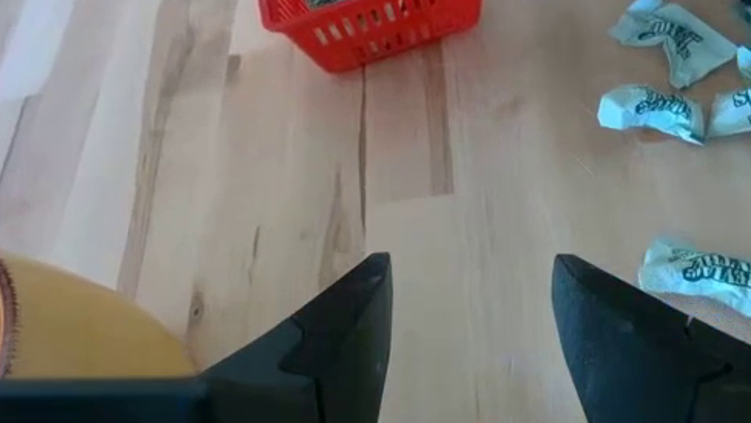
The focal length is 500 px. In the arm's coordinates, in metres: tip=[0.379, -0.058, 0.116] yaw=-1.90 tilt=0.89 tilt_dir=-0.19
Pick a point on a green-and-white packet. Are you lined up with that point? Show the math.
Green-and-white packet: pixel (682, 270)
Where the gripper would land if lowered vertically: (498, 369)
Gap right in the image ≈ 0.074 m
Gap up in the image ≈ 0.032 m
Image right, in the arm's axes = (cos(yaw), sin(yaw)) = (cos(-1.90), sin(-1.90)) = (-0.323, -0.946)
Image up, in the arm's axes = (-sin(yaw), cos(yaw)) = (0.946, -0.323)
Move = gap right * image right + gap up * image up = 0.074 * (-0.323, -0.946) + 0.032 * (0.946, -0.323) = (0.006, -0.080) m
Goal = tip + move = (0.379, -0.058) + (0.006, -0.080) = (0.385, -0.138) m
Distance to move = sqrt(0.006^2 + (-0.080)^2) = 0.080 m
Lined up (within 0.02 m)? 0.080 >= 0.02, so no
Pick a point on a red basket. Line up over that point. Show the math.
Red basket: pixel (353, 31)
Where the gripper would land if lowered vertically: (498, 369)
Gap right in the image ≈ -0.058 m
Gap up in the image ≈ 0.152 m
Image right, in the arm's axes = (cos(yaw), sin(yaw)) = (cos(-1.90), sin(-1.90)) = (-0.323, -0.946)
Image up, in the arm's axes = (-sin(yaw), cos(yaw)) = (0.946, -0.323)
Move = gap right * image right + gap up * image up = -0.058 * (-0.323, -0.946) + 0.152 * (0.946, -0.323) = (0.163, 0.006) m
Goal = tip + move = (0.379, -0.058) + (0.163, 0.006) = (0.542, -0.052) m
Distance to move = sqrt(0.163^2 + 0.006^2) = 0.163 m
Lined up before the move (within 0.02 m)? 0.163 >= 0.02, so no
